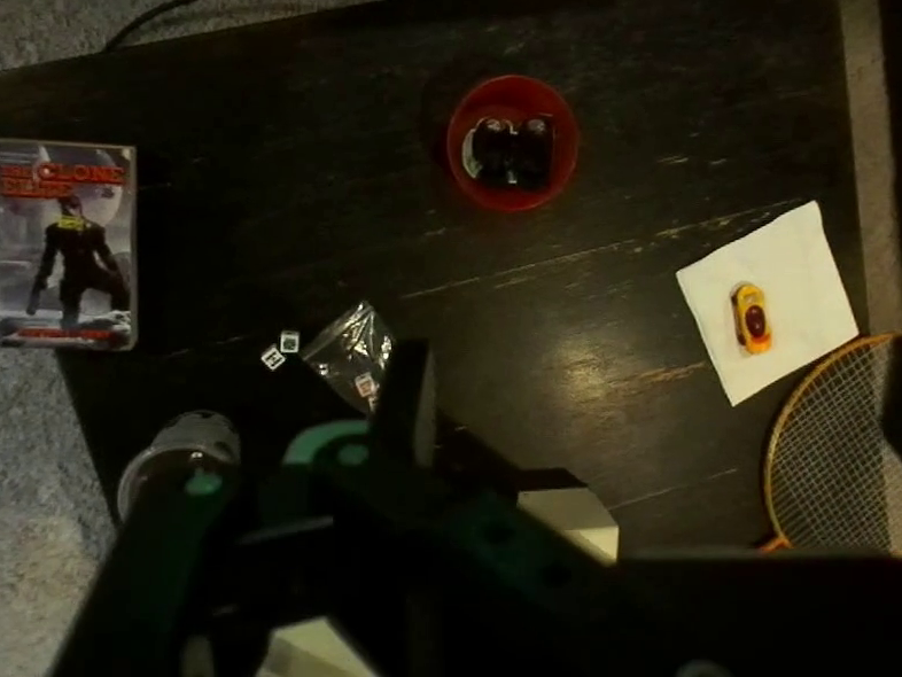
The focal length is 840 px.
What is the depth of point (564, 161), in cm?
75.6
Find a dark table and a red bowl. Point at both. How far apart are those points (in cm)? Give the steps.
Dark table: at (280, 116), depth ≈ 75.1 cm
Red bowl: at (511, 195), depth ≈ 76.4 cm
Gap in the image plane ≈ 21.8 cm
Depth gap = 76.4 - 75.1 = 1.3 cm
Total distance = √(gap in the image plane² + depth gap²) = √(21.8² + 1.3²) = 21.8 cm
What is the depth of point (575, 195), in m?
0.82
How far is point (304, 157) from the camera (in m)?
0.76
